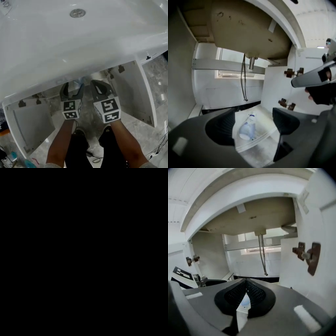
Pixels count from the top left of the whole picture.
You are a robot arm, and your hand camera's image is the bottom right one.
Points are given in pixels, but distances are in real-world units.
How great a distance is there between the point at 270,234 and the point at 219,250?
57.5cm

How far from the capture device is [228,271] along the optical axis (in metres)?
0.587

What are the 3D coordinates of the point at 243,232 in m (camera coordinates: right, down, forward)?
(-0.057, -0.141, 0.337)

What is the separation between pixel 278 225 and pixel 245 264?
525 mm

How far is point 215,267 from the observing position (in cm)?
40.4

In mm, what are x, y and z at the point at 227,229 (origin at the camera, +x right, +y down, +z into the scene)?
(-120, -118, 225)

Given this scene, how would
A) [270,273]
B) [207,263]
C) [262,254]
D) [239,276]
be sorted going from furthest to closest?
[239,276] > [270,273] > [262,254] > [207,263]

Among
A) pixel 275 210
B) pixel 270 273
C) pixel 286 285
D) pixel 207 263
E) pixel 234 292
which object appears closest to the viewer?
pixel 234 292

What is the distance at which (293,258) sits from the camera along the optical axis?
0.537 ft

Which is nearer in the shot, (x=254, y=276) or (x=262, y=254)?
(x=262, y=254)

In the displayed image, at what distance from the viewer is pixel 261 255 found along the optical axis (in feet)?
1.622

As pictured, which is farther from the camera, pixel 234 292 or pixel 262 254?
pixel 262 254

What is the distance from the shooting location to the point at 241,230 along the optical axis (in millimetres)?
283

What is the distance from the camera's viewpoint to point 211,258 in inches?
14.49

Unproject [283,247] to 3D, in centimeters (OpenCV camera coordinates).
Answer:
(17.5, -2.8, 25.8)

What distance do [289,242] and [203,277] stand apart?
585mm

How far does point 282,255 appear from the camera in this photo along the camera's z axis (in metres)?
0.286

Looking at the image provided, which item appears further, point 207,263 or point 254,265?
point 254,265

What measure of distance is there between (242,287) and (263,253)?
40.5 cm

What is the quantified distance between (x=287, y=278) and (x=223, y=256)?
2.022 ft

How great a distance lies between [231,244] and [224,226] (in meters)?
0.386

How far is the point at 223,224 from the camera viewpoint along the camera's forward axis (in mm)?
170

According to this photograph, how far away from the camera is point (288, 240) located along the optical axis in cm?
19.1
